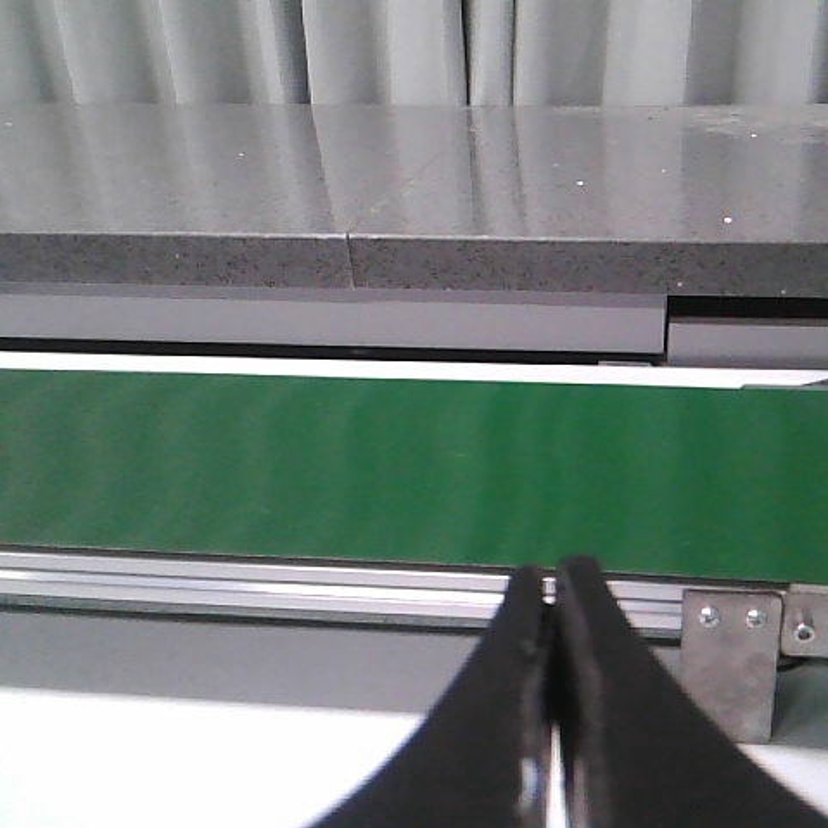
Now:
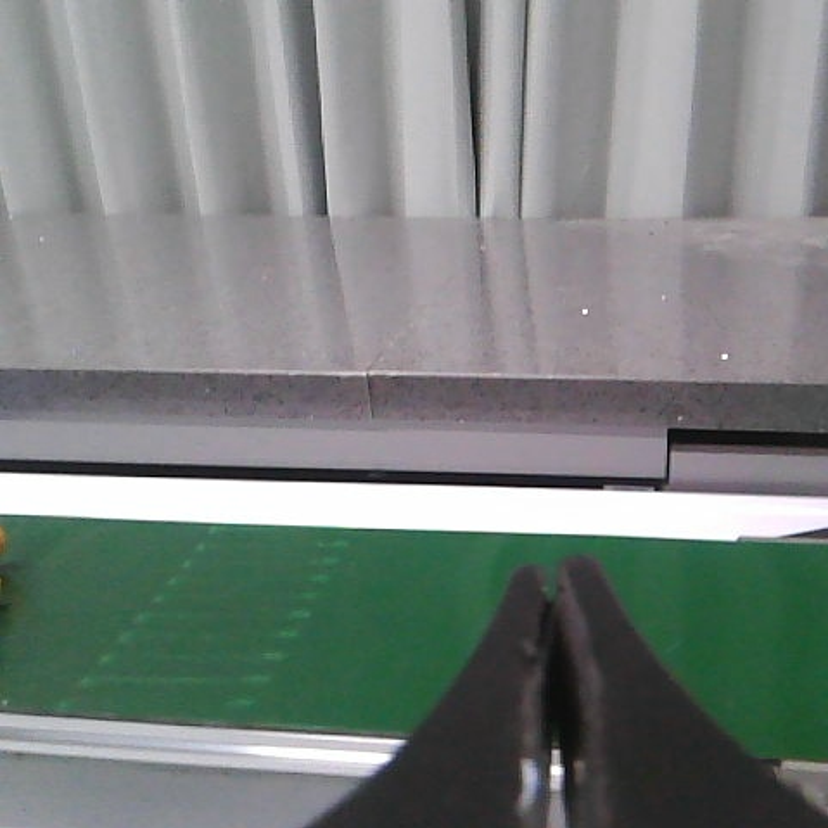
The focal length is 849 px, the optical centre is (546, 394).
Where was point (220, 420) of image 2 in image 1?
[193, 291]
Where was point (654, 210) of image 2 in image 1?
[653, 98]
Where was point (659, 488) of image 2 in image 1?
[657, 364]
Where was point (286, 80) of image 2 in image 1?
out of view
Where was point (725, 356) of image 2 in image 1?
[728, 220]
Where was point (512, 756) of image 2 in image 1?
on the gripper
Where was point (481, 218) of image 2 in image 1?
[471, 105]
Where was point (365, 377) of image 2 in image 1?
[345, 240]
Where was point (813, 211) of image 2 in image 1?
[820, 99]
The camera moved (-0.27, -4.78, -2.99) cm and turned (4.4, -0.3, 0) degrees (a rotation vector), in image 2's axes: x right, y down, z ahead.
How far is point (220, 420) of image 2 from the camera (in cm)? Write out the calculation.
Match in image 1: (193, 291)
Lens distortion: small
Corrected for the turn = (193, 291) rotated by (-4.4, 0.3, 0) degrees = (200, 357)
Shift in y = 357 − 420 = -63 px
Pixels from centre = 357 − 394 = -37 px
Depth = (focal length × move down − pixels from centre × move ahead) / shift = (849 × (-4.78) − (-37) × (-2.99)) / (-63) = (-4058.22 − 110.63) / (-63) = -4168.85 / (-63) = 66.2 cm
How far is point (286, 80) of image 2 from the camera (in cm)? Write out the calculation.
Match in image 1: out of view, so can't triangulate
Depth by eye ≈ 116.8 cm
